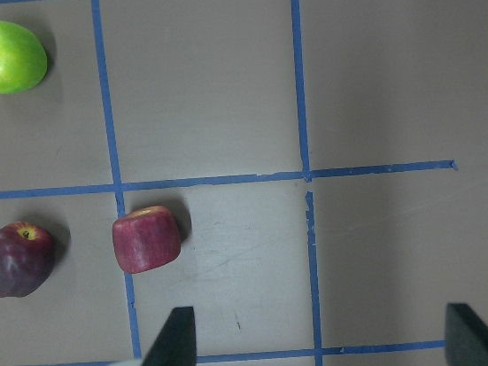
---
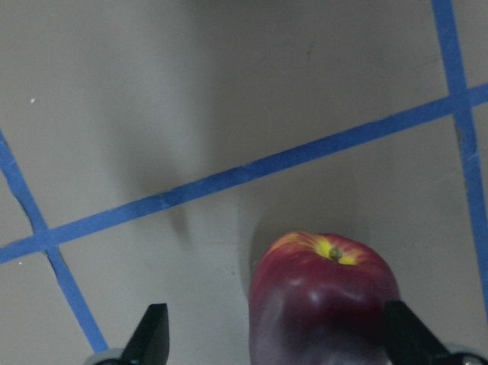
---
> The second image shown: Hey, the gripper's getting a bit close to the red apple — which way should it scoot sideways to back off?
Left.
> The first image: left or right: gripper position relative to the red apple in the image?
Right.
